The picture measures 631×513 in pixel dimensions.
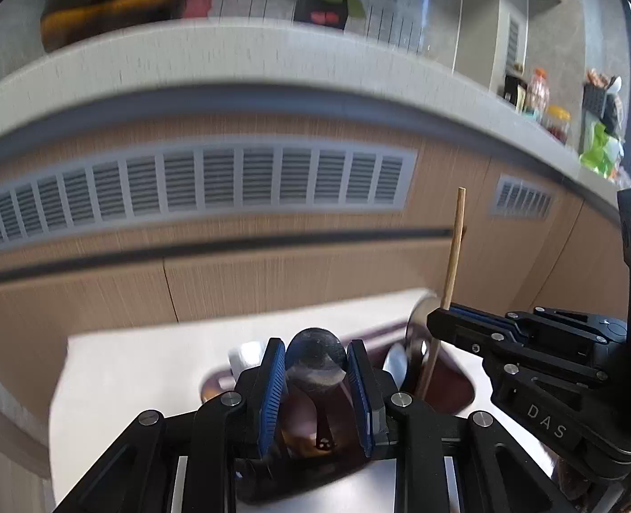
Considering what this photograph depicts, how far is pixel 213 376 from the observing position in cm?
16.1

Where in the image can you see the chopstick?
(455, 248)

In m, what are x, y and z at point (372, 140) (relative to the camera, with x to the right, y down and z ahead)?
(0.060, -0.124, 0.273)

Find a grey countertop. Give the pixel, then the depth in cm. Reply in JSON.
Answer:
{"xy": [223, 63], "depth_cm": 16.7}

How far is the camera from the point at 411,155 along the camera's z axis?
0.978 feet

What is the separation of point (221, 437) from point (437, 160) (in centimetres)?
35.6

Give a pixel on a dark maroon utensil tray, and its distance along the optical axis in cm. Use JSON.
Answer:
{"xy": [456, 384], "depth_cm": 18.4}

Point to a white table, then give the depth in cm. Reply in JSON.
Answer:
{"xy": [133, 373], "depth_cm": 24.1}

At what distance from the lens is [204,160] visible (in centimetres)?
22.9

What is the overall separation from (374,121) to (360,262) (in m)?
0.183

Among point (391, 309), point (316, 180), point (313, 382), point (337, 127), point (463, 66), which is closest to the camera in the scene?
point (313, 382)

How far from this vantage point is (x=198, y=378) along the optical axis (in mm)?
258

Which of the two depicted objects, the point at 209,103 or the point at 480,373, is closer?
the point at 209,103

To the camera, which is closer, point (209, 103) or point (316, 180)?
point (209, 103)

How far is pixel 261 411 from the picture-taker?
73mm

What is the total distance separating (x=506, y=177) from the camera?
37.4 centimetres

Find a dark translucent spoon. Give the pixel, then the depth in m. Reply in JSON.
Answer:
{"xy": [315, 357], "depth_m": 0.119}

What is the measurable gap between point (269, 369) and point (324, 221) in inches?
9.09

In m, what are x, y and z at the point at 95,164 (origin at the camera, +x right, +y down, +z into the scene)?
(-0.203, -0.089, 0.185)

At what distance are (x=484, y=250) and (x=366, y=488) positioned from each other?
1.483 feet

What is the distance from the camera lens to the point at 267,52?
173 mm

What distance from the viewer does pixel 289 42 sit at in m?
0.173
